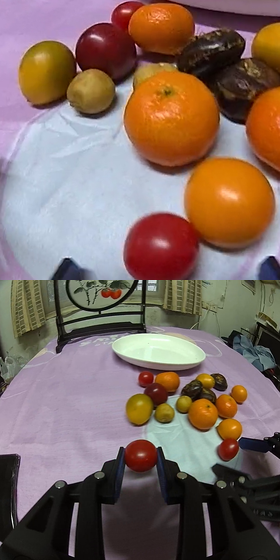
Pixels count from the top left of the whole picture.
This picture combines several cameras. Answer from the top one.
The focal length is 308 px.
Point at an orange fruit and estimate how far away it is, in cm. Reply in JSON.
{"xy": [229, 201], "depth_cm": 11.0}
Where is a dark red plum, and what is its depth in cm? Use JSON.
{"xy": [105, 51], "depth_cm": 17.3}
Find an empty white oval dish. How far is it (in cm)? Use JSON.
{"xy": [243, 2], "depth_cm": 19.2}
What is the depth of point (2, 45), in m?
0.239
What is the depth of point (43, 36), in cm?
23.7
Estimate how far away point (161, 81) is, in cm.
13.6
